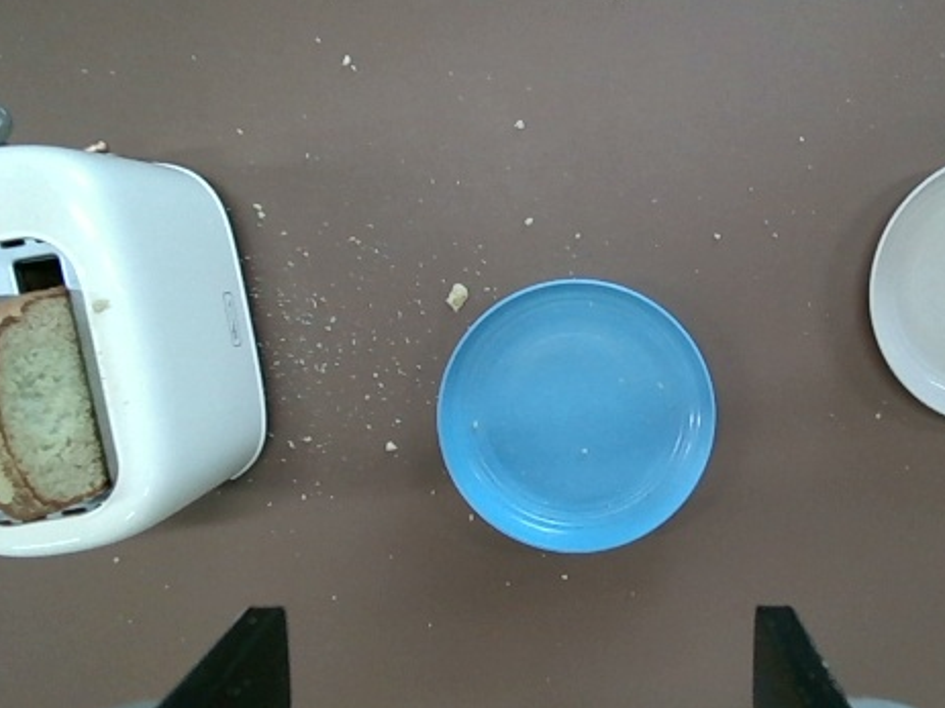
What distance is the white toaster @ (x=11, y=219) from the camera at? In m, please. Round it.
0.41 m
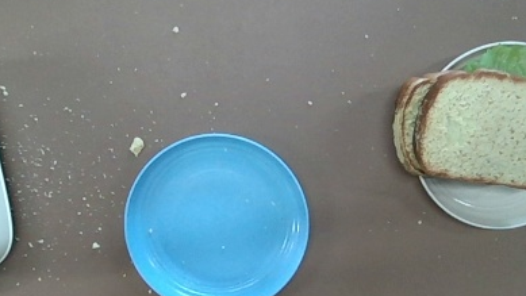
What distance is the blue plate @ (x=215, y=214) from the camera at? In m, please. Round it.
0.58 m
